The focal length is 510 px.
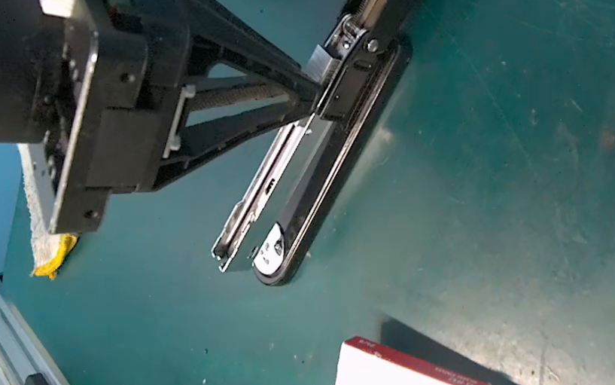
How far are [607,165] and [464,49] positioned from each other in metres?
0.080

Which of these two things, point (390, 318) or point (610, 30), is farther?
point (390, 318)

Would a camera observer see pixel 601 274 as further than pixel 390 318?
No

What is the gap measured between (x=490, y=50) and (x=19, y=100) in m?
0.165

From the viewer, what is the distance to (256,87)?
215mm

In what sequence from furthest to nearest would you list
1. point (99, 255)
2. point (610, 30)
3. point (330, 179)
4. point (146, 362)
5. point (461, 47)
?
1. point (99, 255)
2. point (146, 362)
3. point (330, 179)
4. point (461, 47)
5. point (610, 30)

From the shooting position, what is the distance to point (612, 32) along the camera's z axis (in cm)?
16.1

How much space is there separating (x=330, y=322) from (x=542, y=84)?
157 millimetres

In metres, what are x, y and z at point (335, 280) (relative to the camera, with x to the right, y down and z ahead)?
(0.017, 0.041, 0.272)

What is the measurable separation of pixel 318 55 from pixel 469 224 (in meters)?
0.100

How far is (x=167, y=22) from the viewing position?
167mm

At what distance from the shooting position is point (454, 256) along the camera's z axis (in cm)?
21.5

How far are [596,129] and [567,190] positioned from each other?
0.078 ft

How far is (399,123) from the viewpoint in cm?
24.1

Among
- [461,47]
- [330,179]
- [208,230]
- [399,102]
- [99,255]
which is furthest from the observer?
[99,255]

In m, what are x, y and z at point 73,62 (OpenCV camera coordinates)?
(-0.065, -0.037, 0.166)

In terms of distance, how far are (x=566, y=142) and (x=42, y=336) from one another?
0.564 m

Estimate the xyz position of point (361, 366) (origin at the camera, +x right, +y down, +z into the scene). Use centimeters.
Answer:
(2.6, 6.9, 22.8)

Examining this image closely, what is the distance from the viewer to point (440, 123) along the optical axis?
222mm

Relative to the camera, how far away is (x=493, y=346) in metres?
0.199

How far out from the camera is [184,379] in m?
0.383

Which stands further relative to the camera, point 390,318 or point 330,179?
point 330,179

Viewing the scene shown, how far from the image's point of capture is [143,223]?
44.4 cm
